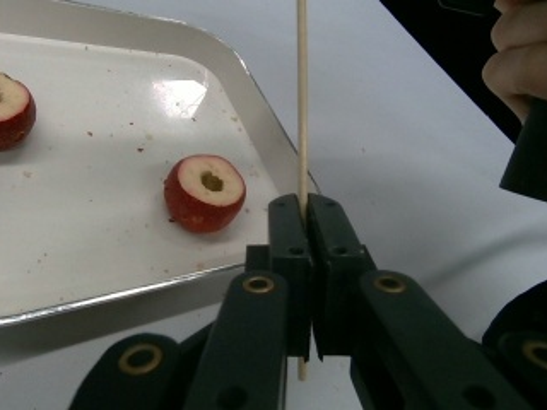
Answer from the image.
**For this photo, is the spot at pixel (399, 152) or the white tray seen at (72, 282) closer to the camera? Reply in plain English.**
Should be the white tray seen at (72, 282).

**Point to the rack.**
I can't tell, because I don't see any rack.

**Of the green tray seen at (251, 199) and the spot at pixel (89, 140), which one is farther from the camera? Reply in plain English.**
I don't see any green tray in this image.

